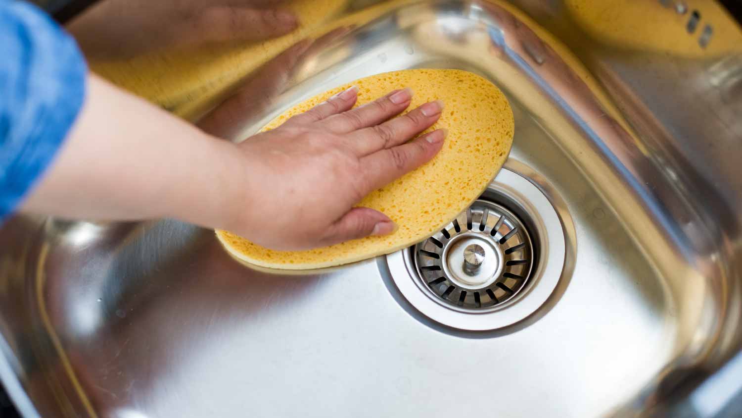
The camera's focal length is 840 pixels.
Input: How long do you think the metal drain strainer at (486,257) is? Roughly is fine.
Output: roughly 12 cm
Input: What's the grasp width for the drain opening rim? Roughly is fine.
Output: roughly 10 cm
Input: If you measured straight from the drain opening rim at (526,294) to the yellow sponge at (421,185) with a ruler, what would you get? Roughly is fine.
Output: roughly 9 cm
